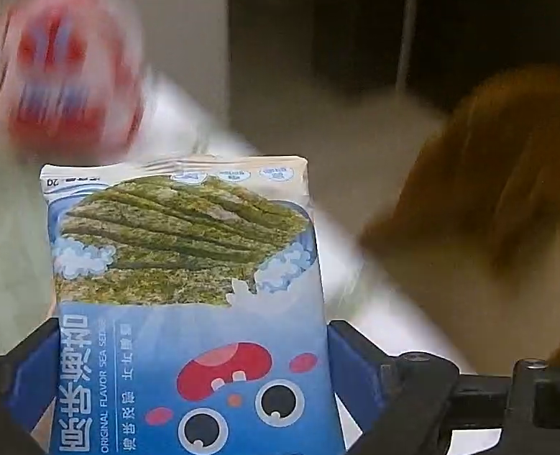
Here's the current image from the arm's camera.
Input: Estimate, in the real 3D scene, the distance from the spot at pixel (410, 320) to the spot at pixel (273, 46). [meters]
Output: Estimated: 2.671 meters.
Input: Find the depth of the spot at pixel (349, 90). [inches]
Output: The spot at pixel (349, 90) sits about 97.6 inches away.
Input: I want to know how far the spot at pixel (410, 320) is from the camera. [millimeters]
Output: Estimated at 484 millimeters.
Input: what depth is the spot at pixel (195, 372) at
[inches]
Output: Close to 4.5 inches.
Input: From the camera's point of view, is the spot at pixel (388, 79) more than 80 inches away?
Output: yes
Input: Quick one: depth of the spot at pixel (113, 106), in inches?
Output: 24.3 inches.
